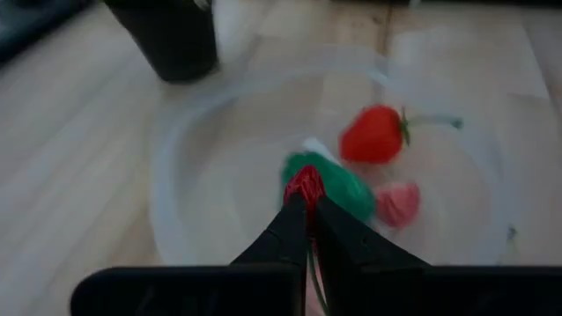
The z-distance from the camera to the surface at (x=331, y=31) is 0.321 m.
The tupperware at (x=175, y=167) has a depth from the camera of 0.213 m.
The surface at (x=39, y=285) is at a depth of 0.166 m.
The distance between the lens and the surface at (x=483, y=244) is 0.164 m.
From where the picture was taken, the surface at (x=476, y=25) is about 0.314 m away.
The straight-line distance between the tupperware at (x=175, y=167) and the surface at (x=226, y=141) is 0.043 m.
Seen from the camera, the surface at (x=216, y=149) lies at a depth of 0.221 m.
